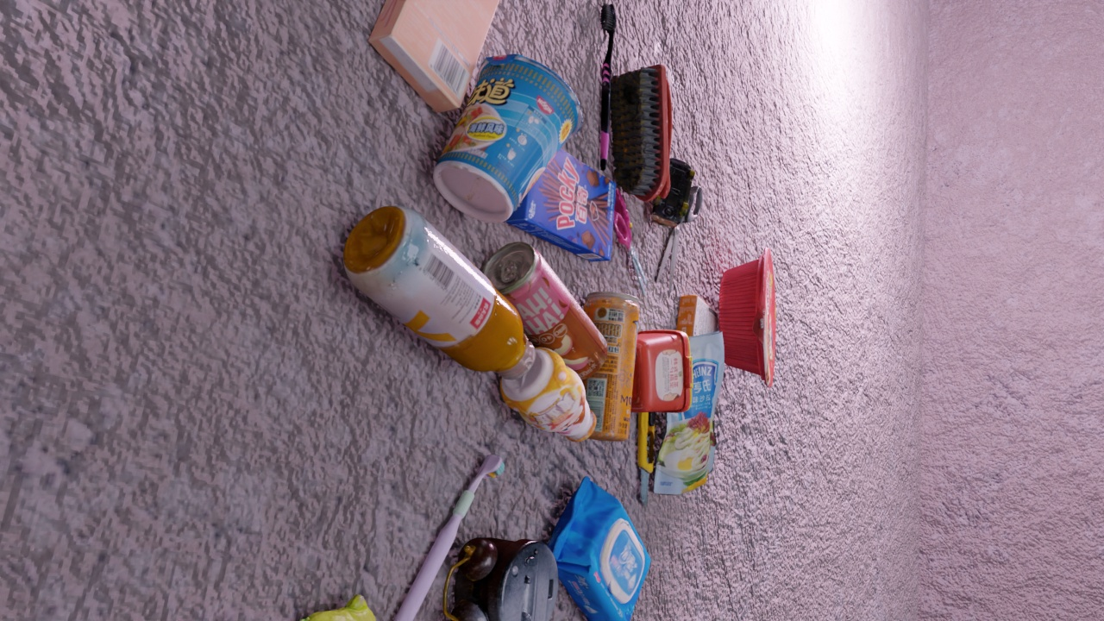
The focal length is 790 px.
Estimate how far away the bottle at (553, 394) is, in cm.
71.7
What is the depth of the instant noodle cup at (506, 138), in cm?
64.6
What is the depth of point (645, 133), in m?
0.854
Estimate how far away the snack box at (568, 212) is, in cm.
77.5
